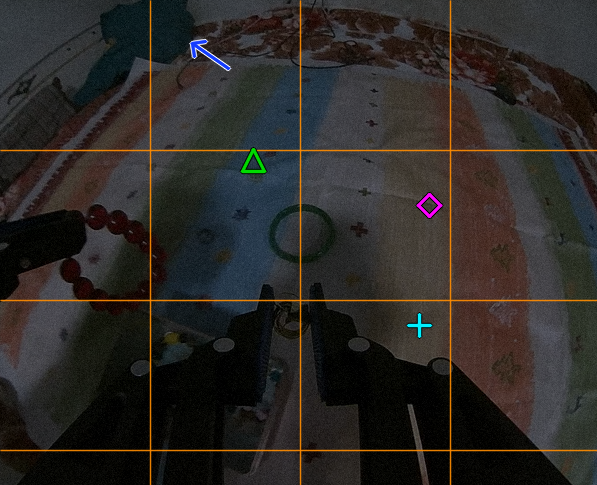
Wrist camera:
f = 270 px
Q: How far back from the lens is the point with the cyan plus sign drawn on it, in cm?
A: 23.9 cm
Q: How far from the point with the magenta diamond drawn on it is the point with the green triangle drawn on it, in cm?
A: 24.8 cm
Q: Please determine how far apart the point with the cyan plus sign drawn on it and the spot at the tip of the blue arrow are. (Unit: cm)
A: 100.3 cm
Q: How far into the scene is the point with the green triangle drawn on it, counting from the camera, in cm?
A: 37.6 cm
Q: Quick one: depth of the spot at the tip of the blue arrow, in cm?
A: 68.9 cm
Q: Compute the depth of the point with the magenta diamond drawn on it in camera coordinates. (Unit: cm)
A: 31.0 cm
